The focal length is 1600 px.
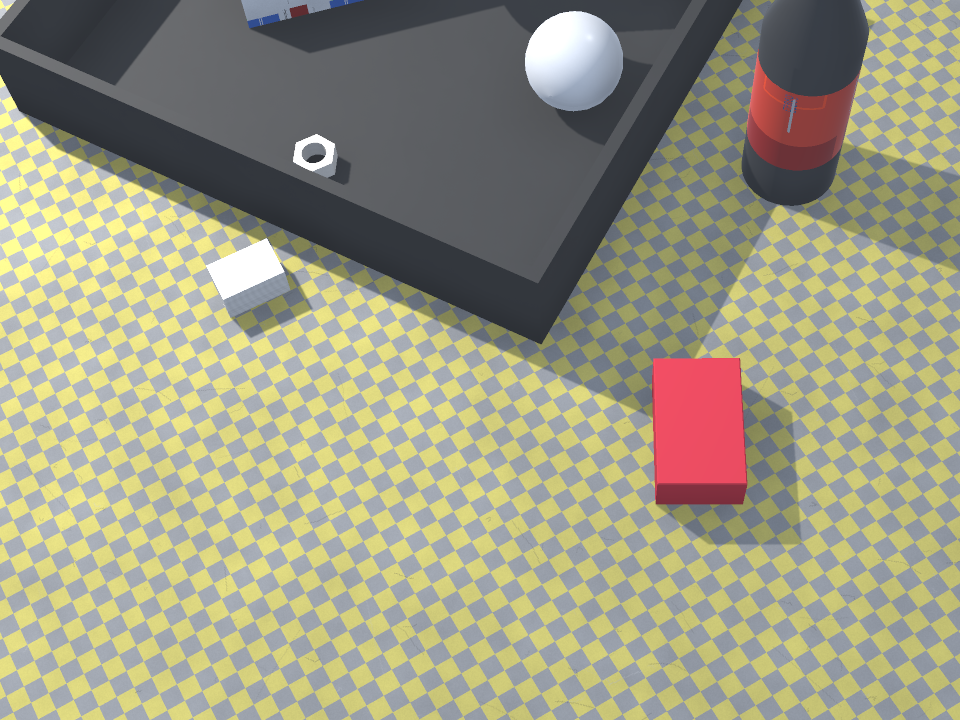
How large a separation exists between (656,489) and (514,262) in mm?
153

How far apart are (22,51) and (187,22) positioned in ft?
0.442

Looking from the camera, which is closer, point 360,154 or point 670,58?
point 670,58

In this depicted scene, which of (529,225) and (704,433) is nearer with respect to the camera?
(704,433)

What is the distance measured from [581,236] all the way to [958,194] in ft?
0.818

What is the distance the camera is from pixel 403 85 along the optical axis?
107.7 centimetres

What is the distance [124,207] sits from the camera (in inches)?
41.30

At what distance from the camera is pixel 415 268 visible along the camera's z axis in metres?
0.983

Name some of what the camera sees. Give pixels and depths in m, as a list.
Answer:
- ball (574, 61): 1.008 m

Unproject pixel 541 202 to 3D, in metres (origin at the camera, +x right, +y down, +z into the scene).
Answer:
(0.039, -0.101, 1.028)

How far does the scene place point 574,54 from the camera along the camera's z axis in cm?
100.7

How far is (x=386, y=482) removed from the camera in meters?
0.948

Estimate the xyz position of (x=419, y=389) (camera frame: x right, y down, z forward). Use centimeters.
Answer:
(-3.7, 1.8, 97.5)

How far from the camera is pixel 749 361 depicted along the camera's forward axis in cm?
97.0

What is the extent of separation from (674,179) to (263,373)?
291 mm

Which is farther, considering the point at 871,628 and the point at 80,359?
the point at 80,359

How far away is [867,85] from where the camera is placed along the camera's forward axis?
41.66 inches

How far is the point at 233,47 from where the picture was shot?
1.101m
